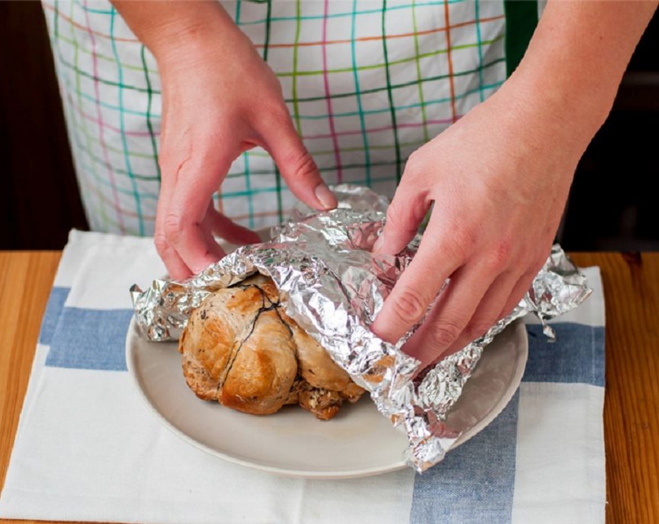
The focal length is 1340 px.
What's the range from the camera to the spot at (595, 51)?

Somewhere near 80.4 centimeters.

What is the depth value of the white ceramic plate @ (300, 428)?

Estimated at 83.5 centimeters.

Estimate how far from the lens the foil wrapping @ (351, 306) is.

It's roughly 80.4 centimeters from the lens.

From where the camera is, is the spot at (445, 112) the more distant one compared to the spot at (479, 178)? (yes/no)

yes

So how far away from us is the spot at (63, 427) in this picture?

Looks like 88.1 centimeters.

